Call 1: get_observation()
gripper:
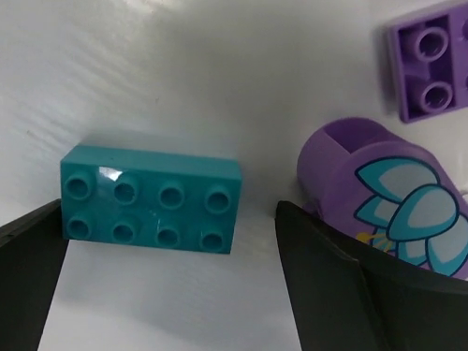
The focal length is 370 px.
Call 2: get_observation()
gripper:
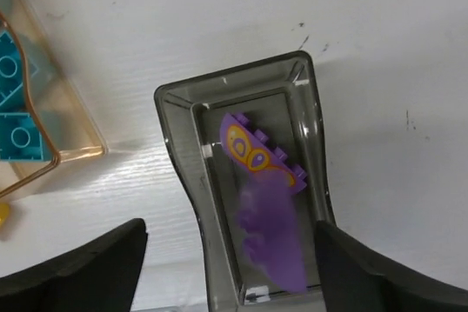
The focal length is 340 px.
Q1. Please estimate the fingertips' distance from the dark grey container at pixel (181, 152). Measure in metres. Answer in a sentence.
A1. The dark grey container at pixel (181, 152) sits 0.052 m from the gripper's fingertips.

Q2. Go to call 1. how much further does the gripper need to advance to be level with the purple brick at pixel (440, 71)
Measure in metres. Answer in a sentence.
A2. The purple brick at pixel (440, 71) lies ahead of the gripper tips, along the gripper axis, by 0.011 m.

